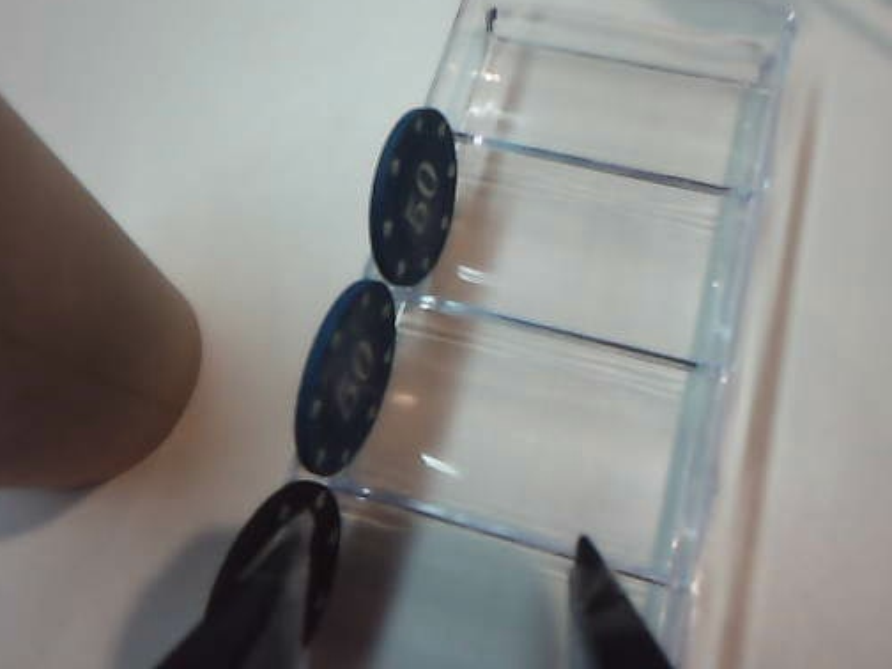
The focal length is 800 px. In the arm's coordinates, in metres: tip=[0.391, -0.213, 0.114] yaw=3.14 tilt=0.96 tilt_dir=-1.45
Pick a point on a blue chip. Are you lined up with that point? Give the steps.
Blue chip: pixel (416, 174)
Where the gripper would land, going straight down: (523, 593)
Gap right in the image ≈ -0.019 m
Gap up in the image ≈ 0.078 m
Image right, in the arm's axes = (cos(yaw), sin(yaw)) = (cos(3.14), sin(3.14)) = (-1.000, 0.002)
Image up, in the arm's axes = (-sin(yaw), cos(yaw)) = (-0.002, -1.000)
Move = gap right × image right + gap up × image up = -0.019 × (-1.000, 0.002) + 0.078 × (-0.002, -1.000) = (0.019, -0.078) m
Goal = tip + move = (0.391, -0.213) + (0.019, -0.078) = (0.410, -0.291) m
Length of the move = √(0.019² + (-0.078)²) = 0.080 m
Lined up (within 0.02 m)? 0.080 ≥ 0.02, so no
